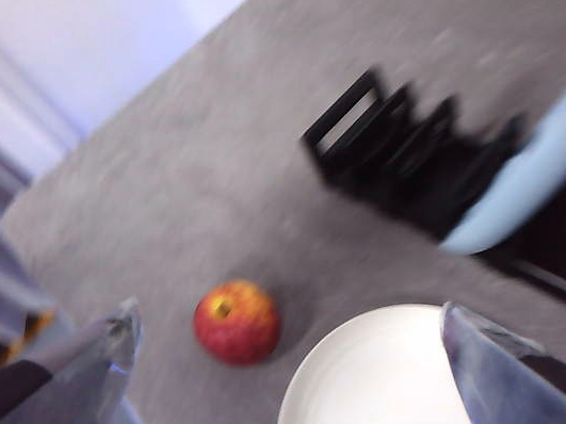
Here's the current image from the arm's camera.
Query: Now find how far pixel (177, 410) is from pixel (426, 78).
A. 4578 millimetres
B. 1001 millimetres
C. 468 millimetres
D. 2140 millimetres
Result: C. 468 millimetres
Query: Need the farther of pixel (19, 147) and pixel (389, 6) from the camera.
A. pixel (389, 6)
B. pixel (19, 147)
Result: B. pixel (19, 147)
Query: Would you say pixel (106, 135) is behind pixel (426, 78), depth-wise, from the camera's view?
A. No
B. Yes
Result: B. Yes
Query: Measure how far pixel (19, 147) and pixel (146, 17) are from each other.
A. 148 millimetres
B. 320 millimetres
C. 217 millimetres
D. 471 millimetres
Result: D. 471 millimetres
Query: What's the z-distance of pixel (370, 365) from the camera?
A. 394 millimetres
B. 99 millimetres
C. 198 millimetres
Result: A. 394 millimetres
